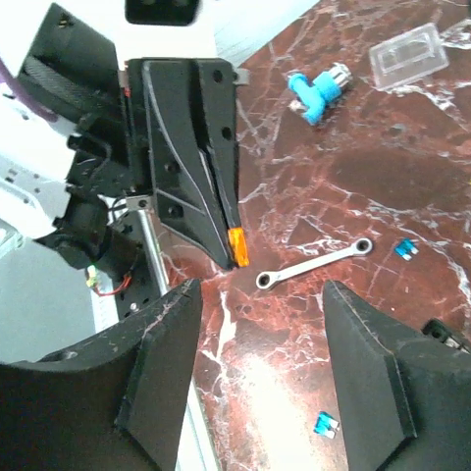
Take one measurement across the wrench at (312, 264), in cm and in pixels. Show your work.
True size ~ 13.9 cm
Edge pixels: (256, 283), (372, 244)
Size in the image = sqrt((372 - 256)**2 + (283 - 244)**2) = 122 px
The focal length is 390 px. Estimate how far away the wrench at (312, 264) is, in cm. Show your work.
Distance = focal length * true size / size in the image = 390 * 13.9 / 122 = 44.4 cm
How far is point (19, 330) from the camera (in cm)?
64.4
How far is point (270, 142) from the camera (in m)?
0.56
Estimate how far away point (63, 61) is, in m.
0.26
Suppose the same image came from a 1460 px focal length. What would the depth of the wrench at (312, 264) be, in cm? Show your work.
Distance = focal length * true size / size in the image = 1460 * 13.9 / 122 = 166.3 cm
